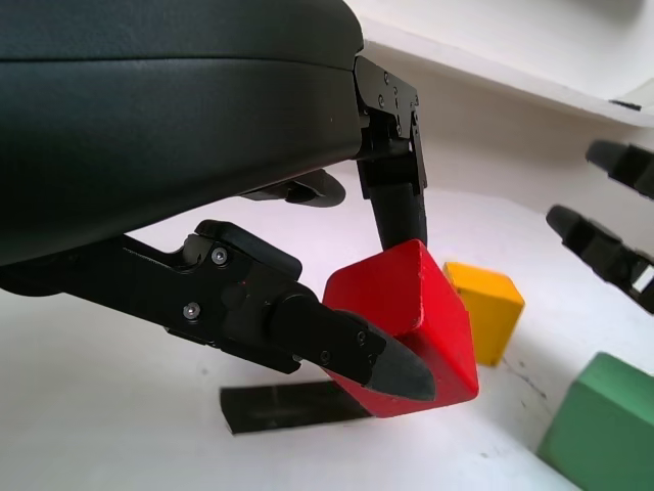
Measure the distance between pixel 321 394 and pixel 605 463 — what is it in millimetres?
110

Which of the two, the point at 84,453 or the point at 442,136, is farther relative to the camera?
the point at 442,136

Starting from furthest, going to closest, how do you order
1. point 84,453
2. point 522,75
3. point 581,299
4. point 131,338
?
point 522,75, point 581,299, point 131,338, point 84,453

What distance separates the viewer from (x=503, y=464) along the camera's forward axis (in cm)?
16.0

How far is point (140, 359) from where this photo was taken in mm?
167

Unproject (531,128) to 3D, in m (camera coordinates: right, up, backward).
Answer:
(0.365, 0.201, -0.706)

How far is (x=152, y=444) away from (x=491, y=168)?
2.318 ft

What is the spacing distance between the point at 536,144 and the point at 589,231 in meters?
0.564

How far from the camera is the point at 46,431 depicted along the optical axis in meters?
0.130

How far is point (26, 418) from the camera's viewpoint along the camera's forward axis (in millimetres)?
131

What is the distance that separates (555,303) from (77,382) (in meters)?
0.322

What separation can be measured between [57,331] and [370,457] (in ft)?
0.455

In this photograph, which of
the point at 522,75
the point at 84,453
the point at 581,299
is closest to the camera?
the point at 84,453

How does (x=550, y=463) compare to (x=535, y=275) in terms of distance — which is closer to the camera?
(x=550, y=463)

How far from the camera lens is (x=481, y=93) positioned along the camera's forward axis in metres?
0.640

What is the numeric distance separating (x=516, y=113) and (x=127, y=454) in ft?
2.406

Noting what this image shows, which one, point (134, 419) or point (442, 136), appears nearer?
point (134, 419)

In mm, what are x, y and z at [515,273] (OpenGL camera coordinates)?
(171, -29, -361)

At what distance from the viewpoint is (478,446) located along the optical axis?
167mm

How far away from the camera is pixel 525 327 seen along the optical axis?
0.268 m

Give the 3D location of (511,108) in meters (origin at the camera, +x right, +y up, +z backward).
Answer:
(0.312, 0.224, -0.672)

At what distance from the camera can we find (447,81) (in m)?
0.611

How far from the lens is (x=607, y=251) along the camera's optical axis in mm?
227
